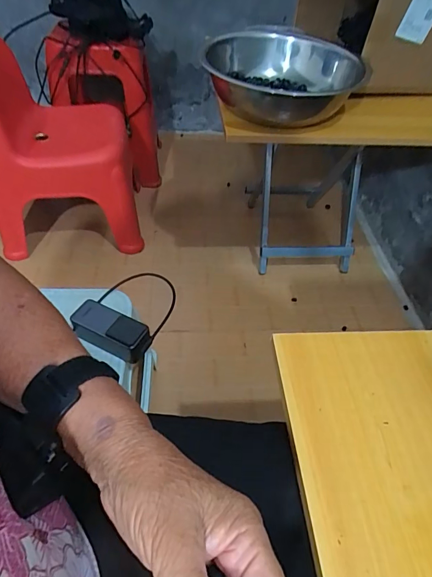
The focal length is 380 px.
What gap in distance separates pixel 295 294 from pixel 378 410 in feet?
2.62

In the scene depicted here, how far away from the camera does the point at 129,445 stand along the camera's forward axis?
22.6 centimetres

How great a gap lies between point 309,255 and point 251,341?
14.36 inches

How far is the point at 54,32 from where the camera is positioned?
1112mm

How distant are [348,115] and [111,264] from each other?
74.9cm

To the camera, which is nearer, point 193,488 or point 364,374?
point 193,488

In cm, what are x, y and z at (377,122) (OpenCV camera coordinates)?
(34.5, -35.3, 81.5)

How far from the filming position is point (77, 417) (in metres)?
0.24

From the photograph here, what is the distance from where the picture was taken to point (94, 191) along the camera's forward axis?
40.81 inches

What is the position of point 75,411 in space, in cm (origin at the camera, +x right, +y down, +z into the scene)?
(-8.9, 7.7, 24.1)

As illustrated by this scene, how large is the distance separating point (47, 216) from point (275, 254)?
2.469ft

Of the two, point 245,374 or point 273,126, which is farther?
point 245,374

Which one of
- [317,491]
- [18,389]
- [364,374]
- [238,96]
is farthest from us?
[238,96]

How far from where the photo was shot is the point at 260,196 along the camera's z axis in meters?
1.40

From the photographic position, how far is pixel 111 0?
103.2 cm

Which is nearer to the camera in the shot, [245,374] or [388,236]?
[245,374]

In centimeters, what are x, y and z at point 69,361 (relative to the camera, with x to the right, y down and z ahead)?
(-10.1, 5.0, 26.3)

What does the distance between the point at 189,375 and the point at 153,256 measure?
1.372ft

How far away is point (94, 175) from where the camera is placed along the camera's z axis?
3.348ft

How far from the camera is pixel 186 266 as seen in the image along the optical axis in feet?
3.85

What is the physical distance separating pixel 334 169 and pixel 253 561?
1318 millimetres

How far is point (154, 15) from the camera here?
137.2 cm

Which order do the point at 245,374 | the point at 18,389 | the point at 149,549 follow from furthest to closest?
the point at 245,374
the point at 18,389
the point at 149,549
